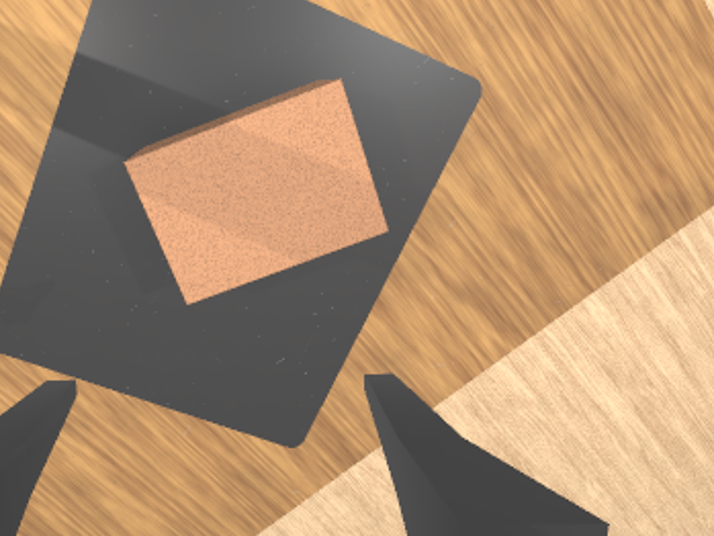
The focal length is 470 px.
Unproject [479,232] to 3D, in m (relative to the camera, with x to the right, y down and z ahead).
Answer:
(0.111, -0.039, 0.508)

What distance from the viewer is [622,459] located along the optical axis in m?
1.66

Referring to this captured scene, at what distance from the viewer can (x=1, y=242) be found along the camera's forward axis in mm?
379

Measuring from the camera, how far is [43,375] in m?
0.44

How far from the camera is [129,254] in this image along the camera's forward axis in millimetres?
416

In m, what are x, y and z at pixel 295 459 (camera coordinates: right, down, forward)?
(-0.077, 0.208, 0.552)

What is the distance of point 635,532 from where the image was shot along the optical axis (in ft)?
5.83

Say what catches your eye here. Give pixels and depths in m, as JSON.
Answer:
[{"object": "box", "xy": [258, 189], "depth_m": 0.336}]

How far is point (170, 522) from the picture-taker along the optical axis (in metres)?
0.54

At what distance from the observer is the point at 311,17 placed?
1.269 ft

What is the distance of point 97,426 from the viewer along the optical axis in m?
0.47
